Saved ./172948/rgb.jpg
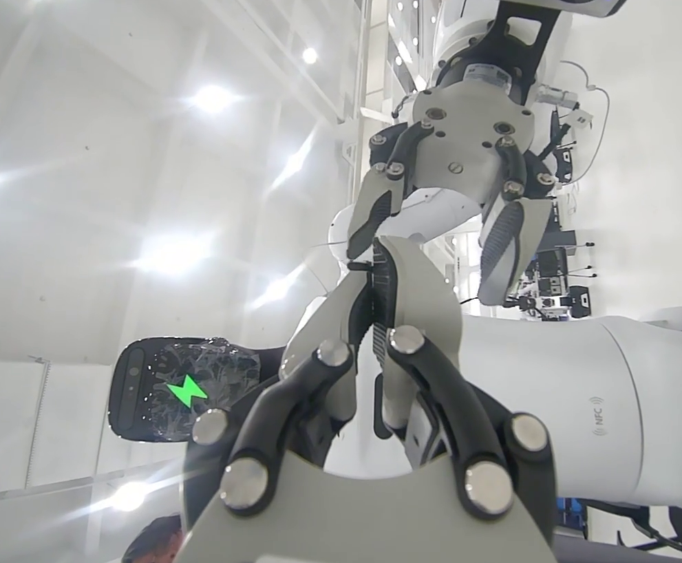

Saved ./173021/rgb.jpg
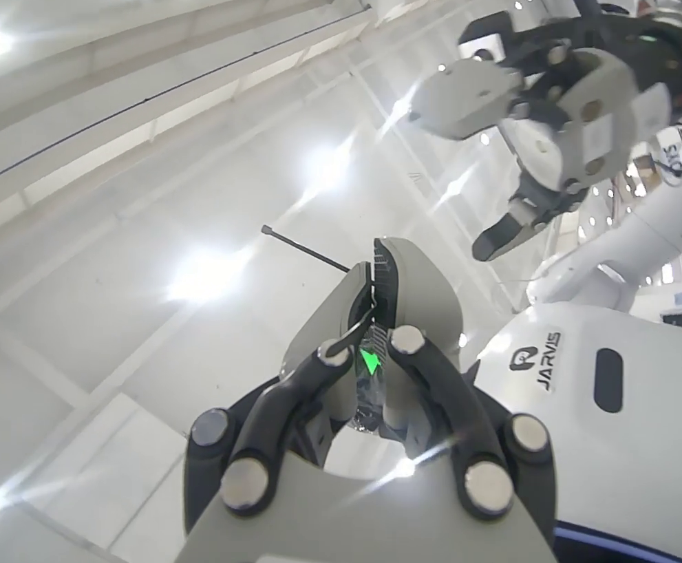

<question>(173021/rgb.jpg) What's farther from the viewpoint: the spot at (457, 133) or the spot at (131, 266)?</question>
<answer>The spot at (131, 266).</answer>
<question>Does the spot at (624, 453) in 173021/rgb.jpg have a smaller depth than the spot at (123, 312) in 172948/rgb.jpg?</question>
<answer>Yes.</answer>
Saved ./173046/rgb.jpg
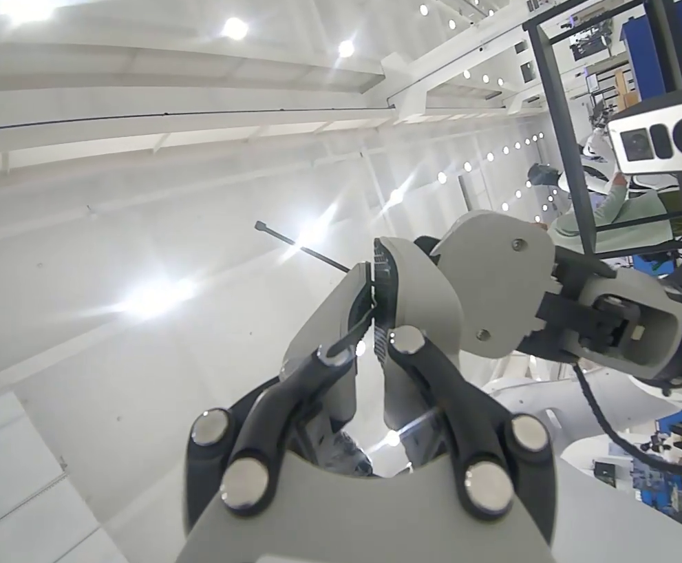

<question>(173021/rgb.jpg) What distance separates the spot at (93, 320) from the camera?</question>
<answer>Around 404.2 cm.</answer>
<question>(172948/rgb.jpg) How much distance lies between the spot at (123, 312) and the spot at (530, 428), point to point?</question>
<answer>Around 486.0 cm.</answer>
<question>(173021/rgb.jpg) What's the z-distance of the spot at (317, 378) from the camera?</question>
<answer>Around 8.4 cm.</answer>
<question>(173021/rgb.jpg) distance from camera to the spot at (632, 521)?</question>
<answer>Around 23.1 cm.</answer>
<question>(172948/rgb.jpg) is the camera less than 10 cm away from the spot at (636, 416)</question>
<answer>No.</answer>
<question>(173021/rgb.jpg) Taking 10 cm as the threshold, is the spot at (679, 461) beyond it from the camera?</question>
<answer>Yes.</answer>
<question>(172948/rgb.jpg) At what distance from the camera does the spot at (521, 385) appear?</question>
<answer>Around 35.2 cm.</answer>
